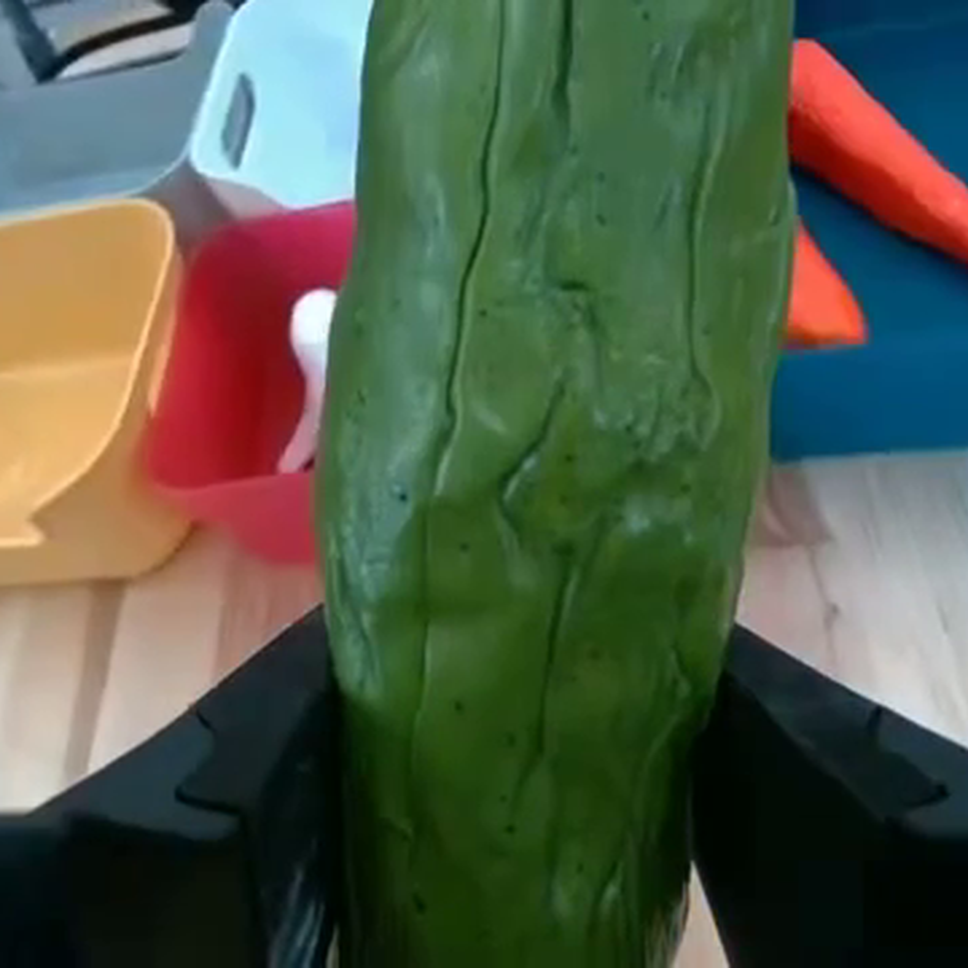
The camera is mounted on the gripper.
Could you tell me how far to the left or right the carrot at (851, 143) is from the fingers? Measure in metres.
Roughly 0.158 metres to the right.
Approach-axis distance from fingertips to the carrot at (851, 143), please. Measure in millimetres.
Close to 275 millimetres.
